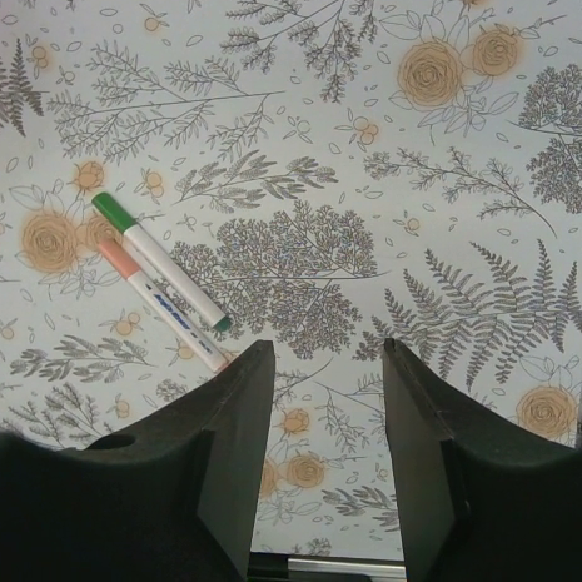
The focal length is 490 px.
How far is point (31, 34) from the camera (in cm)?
31.6
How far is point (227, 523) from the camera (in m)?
0.09
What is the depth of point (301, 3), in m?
0.30
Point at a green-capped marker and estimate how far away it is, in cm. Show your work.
Pixel: (133, 232)
Opposite edges: (97, 195), (227, 329)
Apparent span = √((227 - 97)² + (329 - 195)²) = 187 px
Actual span ≈ 12.4 cm
Distance = focal length · actual span / apparent span = 490 · 12.4 / 187 = 32.5 cm
